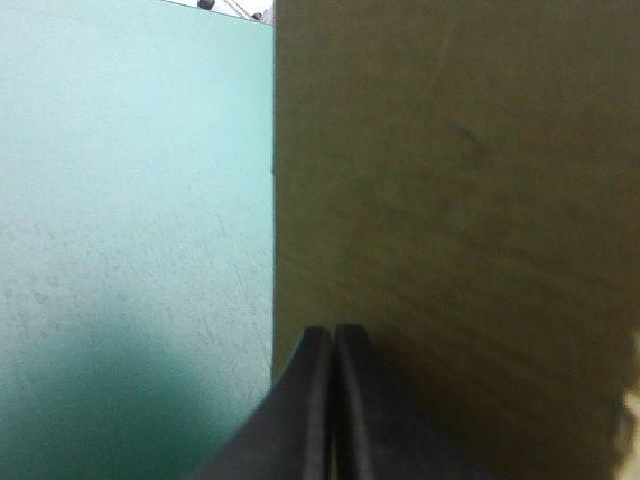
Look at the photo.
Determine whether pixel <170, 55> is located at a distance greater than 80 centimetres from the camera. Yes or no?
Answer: no
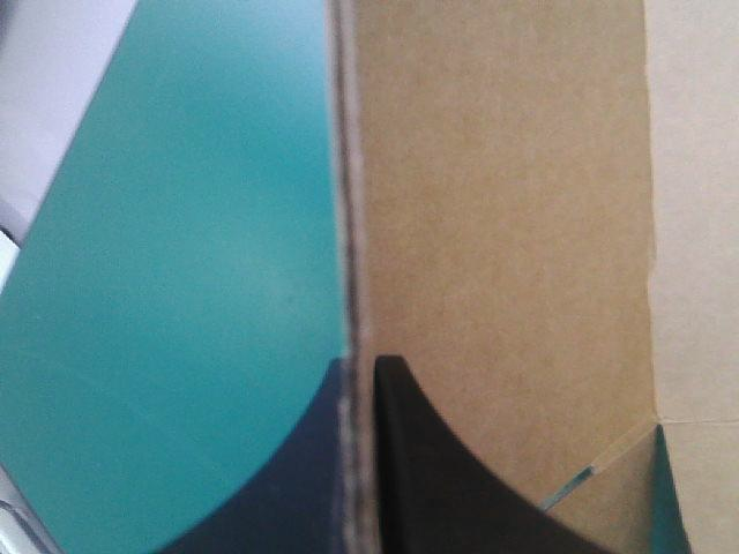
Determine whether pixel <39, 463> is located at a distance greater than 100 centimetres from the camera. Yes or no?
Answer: no
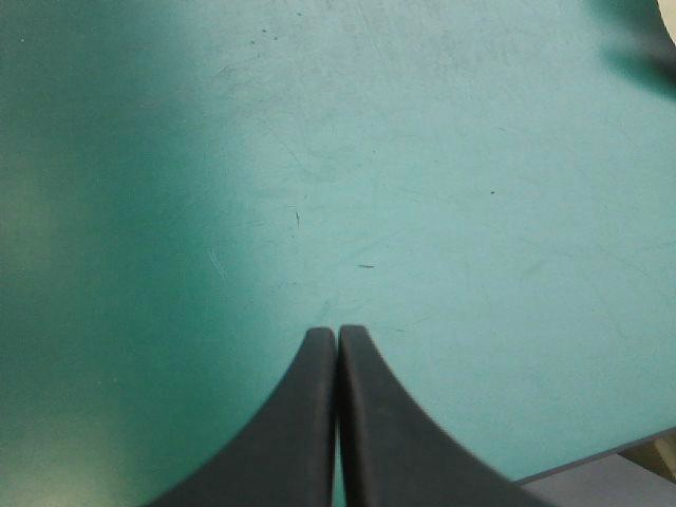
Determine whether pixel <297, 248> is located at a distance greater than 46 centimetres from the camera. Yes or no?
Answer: no
